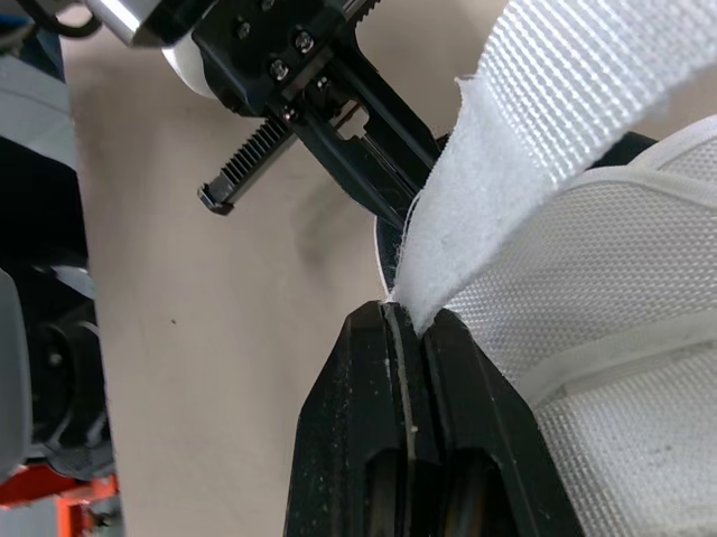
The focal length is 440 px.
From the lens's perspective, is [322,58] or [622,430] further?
[322,58]

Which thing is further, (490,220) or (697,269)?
(697,269)

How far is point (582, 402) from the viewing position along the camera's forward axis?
8.8 centimetres

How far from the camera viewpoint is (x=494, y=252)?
62 mm

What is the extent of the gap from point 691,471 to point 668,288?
0.037m

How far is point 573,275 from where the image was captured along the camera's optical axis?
103 millimetres

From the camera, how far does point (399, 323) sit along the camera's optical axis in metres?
0.076

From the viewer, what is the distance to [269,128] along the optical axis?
0.515 ft

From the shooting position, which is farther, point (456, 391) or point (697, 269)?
point (697, 269)

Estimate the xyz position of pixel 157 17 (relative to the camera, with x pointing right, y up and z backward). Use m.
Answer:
(-0.046, 0.057, -0.098)

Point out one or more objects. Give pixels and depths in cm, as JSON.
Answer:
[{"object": "white webbing strap", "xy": [537, 124], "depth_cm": 5.9}]

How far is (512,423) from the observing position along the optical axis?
62 mm

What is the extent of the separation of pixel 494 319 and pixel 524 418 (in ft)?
0.157

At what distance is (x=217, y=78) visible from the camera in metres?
0.133

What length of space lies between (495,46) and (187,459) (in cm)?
22.2

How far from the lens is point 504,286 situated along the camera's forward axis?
10.9 centimetres

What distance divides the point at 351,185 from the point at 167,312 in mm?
150

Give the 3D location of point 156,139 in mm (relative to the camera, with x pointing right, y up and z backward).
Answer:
(-122, 80, -261)
